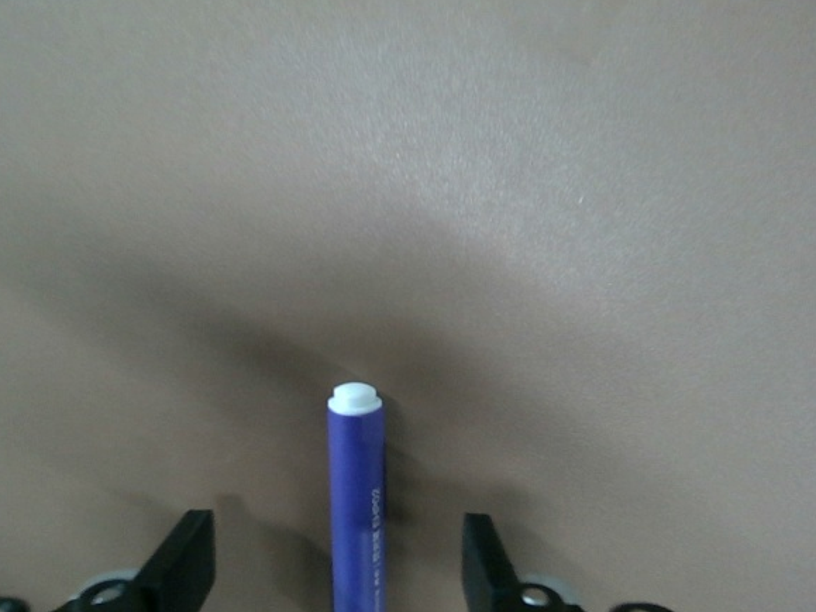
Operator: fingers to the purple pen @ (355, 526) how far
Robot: Around 1.7 centimeters.
